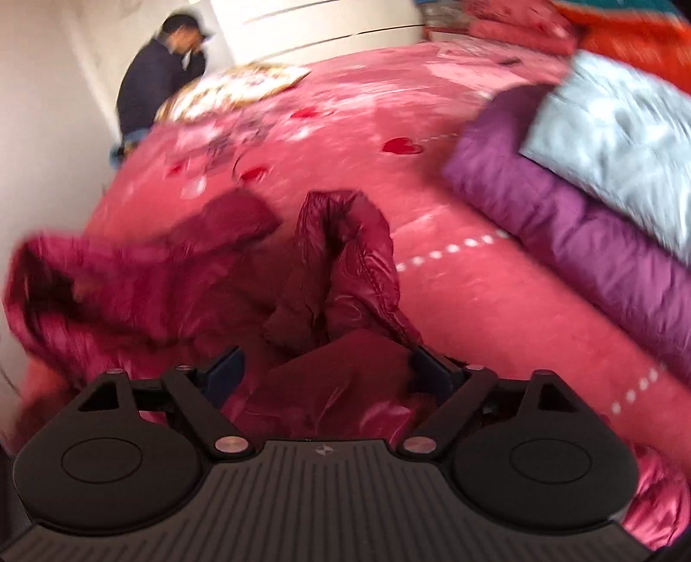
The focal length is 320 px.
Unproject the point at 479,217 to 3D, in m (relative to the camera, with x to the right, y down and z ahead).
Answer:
(0.115, -0.051, 0.242)

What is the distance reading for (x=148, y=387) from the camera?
0.07m

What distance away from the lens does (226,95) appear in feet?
2.02

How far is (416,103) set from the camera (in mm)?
452

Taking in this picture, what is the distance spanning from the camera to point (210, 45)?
1555mm

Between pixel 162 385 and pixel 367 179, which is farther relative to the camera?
pixel 367 179

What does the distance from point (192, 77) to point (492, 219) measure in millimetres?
1605

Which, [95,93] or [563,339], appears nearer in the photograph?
[563,339]

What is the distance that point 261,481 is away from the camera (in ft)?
0.16

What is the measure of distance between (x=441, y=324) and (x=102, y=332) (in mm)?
263

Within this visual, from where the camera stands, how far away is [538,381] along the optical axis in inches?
3.01

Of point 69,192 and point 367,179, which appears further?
point 69,192

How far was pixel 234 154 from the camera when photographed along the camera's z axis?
439 millimetres

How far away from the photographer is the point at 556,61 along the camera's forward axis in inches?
27.11

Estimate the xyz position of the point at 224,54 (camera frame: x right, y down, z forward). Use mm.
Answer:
(-734, -1452, 1595)

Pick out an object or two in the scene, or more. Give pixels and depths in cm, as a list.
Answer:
- folded purple quilt (583, 242): 16.4 cm

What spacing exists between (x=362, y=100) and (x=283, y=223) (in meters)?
0.36

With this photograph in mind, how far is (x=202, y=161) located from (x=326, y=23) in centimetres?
190.3
